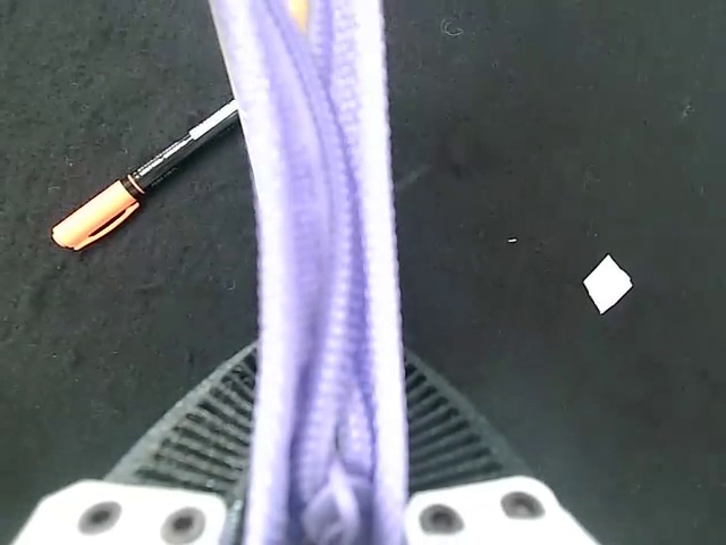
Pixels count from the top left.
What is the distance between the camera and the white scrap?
Looks like 26.4 cm.
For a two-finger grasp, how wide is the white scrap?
I'd put it at 2.2 cm.
